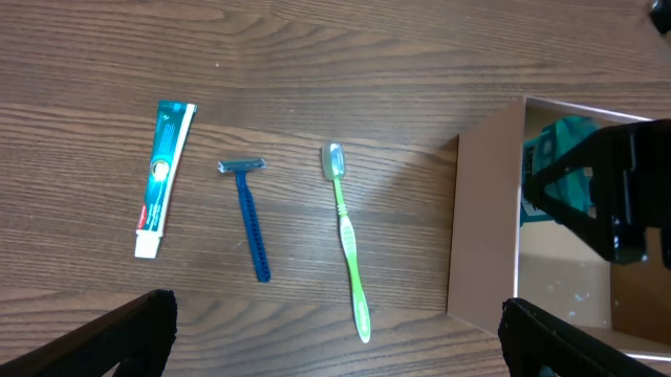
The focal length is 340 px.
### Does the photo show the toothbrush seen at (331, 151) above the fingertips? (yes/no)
Yes.

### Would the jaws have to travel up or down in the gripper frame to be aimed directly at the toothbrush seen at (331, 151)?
down

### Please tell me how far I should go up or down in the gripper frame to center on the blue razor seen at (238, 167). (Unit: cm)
4.5 down

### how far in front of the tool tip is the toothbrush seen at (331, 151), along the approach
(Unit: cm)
22.8

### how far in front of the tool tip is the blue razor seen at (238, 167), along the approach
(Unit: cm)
21.5

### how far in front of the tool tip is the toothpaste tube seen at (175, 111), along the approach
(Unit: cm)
24.3

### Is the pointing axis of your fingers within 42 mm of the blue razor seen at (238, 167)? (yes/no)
No.

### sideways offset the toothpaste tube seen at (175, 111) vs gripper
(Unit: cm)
14.9 to the left

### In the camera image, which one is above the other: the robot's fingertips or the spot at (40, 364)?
The robot's fingertips.

